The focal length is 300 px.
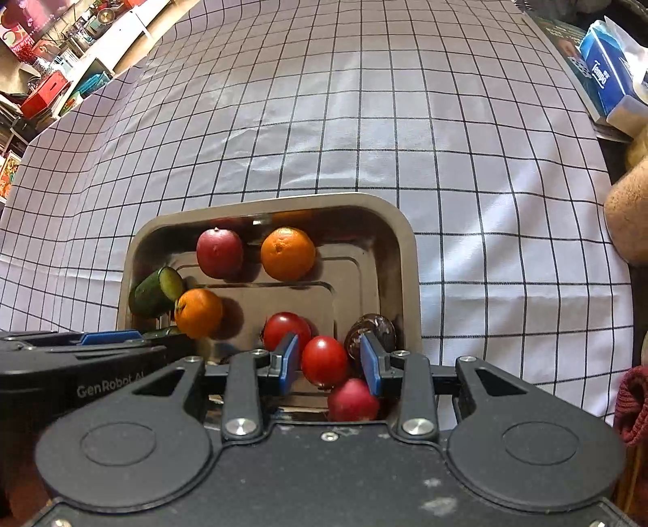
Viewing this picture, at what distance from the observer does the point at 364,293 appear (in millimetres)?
232

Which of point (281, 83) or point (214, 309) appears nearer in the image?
point (214, 309)

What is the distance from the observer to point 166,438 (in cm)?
4.8

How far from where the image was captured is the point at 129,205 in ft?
1.000

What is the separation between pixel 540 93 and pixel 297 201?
0.324 m

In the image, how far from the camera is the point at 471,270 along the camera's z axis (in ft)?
0.721

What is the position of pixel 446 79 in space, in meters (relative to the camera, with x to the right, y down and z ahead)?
(0.131, -0.215, 0.275)

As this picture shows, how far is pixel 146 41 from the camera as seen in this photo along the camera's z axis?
1.972 meters

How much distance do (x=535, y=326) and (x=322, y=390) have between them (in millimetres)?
180

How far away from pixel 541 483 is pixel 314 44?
451 millimetres

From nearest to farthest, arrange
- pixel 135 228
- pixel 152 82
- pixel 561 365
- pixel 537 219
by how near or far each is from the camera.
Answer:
pixel 561 365 → pixel 537 219 → pixel 135 228 → pixel 152 82

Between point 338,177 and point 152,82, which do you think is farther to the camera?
point 152,82

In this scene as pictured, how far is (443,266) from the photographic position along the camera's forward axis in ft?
0.743

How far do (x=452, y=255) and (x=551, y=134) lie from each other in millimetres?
197

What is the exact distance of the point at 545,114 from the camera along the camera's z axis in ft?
0.803

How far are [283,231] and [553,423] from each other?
0.662 ft

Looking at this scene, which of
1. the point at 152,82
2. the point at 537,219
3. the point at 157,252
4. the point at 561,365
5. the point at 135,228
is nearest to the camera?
the point at 561,365

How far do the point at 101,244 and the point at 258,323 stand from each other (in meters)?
0.249

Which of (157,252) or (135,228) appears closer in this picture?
(157,252)

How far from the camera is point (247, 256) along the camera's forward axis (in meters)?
0.255

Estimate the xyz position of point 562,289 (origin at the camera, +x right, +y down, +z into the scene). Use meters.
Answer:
(0.199, 0.017, 0.202)

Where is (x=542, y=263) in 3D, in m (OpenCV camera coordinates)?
(0.181, -0.005, 0.211)

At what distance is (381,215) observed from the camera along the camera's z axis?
21.2 centimetres
